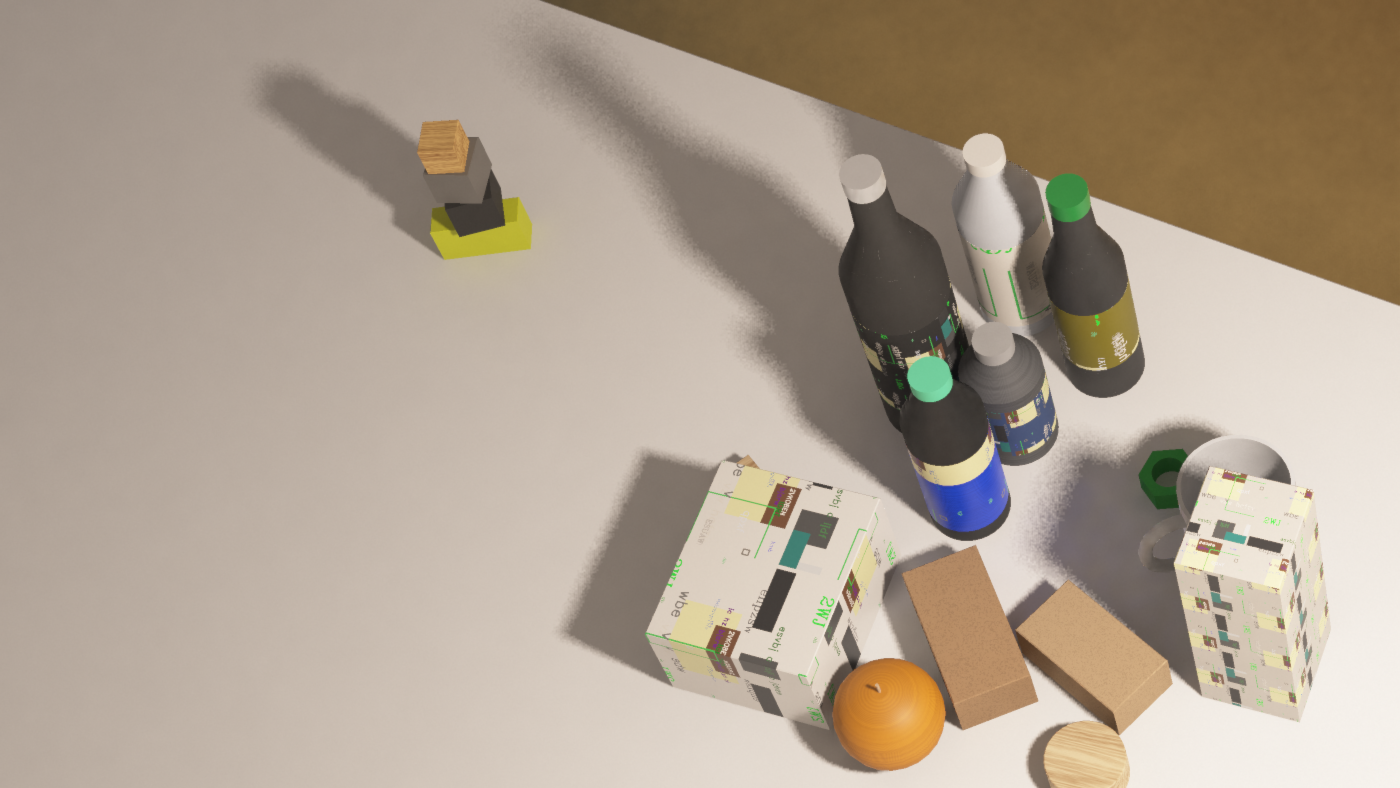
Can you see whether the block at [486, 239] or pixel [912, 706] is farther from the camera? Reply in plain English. Comparing the block at [486, 239] with pixel [912, 706], the object at greater depth is the block at [486, 239].
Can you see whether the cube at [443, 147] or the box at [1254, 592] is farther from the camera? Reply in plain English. Comparing the cube at [443, 147] with the box at [1254, 592], the object at greater depth is the cube.
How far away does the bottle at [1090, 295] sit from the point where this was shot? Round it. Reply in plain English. In camera coordinates, the bottle at [1090, 295] has a depth of 2.2m.
